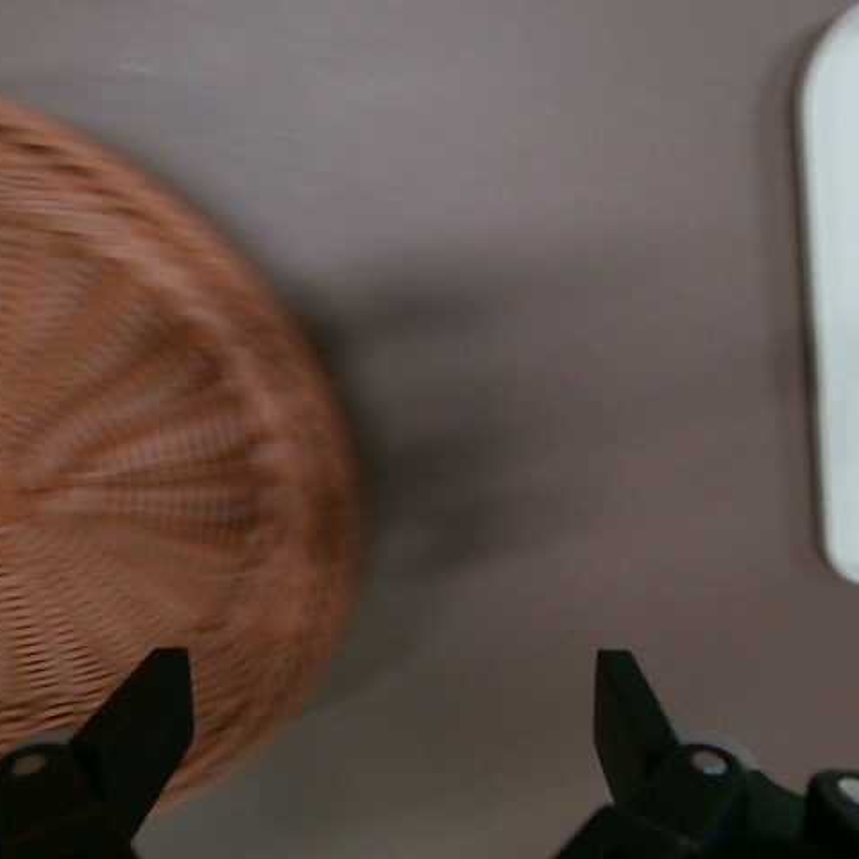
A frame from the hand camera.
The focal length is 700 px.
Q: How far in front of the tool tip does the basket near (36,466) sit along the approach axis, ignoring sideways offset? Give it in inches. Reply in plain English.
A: Along where the gripper points, the separation between its tips and the basket near (36,466) is 4.8 in.
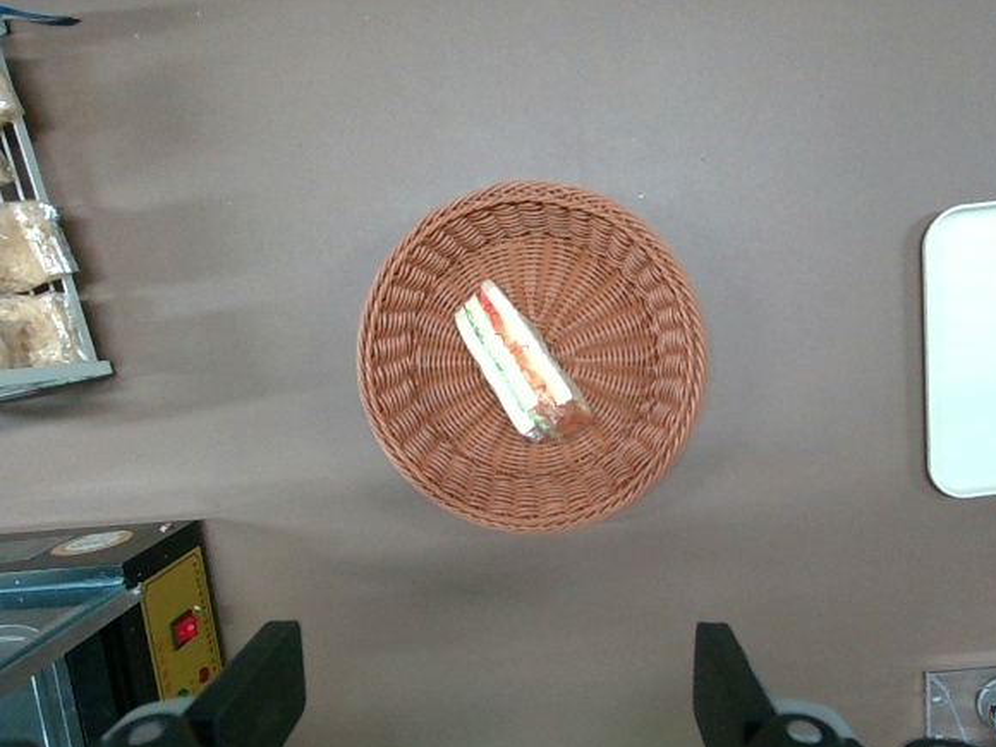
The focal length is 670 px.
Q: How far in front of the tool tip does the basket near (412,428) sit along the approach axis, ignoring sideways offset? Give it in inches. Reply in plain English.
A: Along where the gripper points, the separation between its tips and the basket near (412,428) is 17.1 in.
